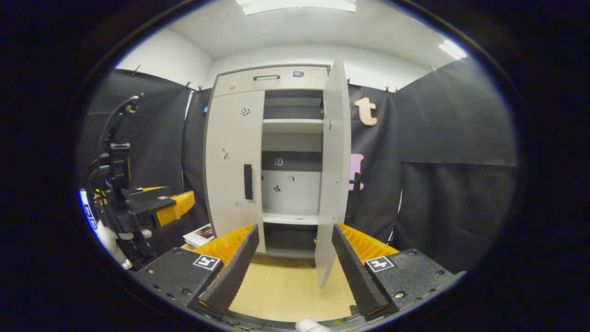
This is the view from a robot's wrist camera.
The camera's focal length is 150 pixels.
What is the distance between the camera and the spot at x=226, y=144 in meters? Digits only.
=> 0.537
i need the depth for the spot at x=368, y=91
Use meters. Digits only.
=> 1.044
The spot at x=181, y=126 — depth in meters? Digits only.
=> 0.908
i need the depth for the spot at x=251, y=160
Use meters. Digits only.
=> 0.543
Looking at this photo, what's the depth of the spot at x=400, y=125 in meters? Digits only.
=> 1.009
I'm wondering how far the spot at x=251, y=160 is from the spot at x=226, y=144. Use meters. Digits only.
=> 0.130
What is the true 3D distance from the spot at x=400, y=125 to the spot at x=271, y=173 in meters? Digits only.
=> 1.176
